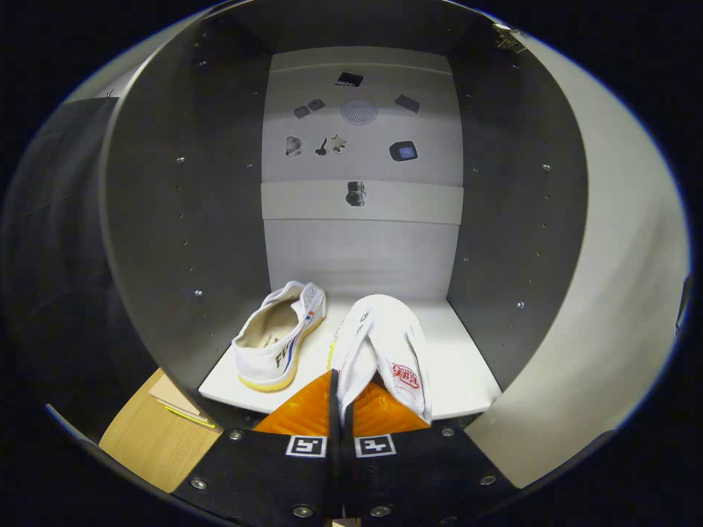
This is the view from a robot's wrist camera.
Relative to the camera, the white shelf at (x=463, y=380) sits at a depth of 23.1 cm.
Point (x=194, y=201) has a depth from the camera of 21.7 cm.
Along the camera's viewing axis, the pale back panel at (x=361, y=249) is 43.2 cm out.
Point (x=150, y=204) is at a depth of 15.1 cm.
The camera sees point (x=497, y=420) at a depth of 15.7 cm.
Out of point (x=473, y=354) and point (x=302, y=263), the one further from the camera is point (x=302, y=263).
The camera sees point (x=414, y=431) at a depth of 6.5 cm.
